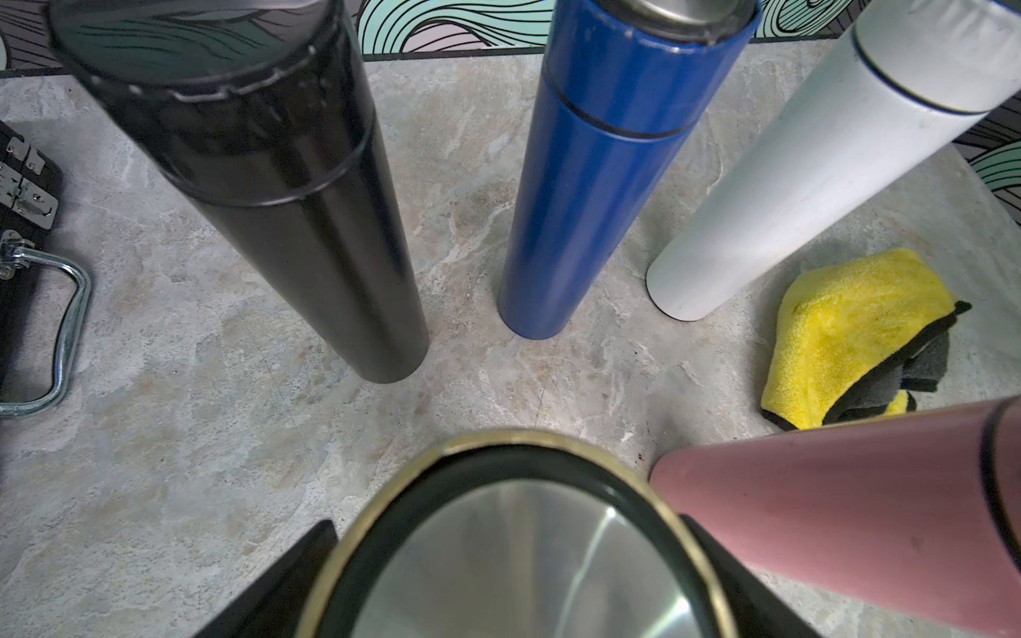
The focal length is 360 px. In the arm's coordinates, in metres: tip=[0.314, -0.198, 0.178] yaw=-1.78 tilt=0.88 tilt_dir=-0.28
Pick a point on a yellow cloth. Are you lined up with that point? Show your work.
Yellow cloth: pixel (859, 307)
Where the gripper would land, going straight down: (481, 506)
Error right in the picture ≈ 0.296 m
Error up in the picture ≈ 0.133 m
Picture right, in the arm's axes = (cos(yaw), sin(yaw)) = (cos(-1.78), sin(-1.78)) = (-0.208, -0.978)
Picture up, in the arm's axes = (-sin(yaw), cos(yaw)) = (0.978, -0.208)
Move = error right · picture right + error up · picture up = 0.296 · (-0.208, -0.978) + 0.133 · (0.978, -0.208) = (0.069, -0.317) m
New position = tip + move = (0.314, -0.198) + (0.069, -0.317) = (0.383, -0.515) m
Distance to move = √(0.069² + (-0.317)²) = 0.324 m
Lined up (within 0.02 m)? 0.324 ≥ 0.02, so no
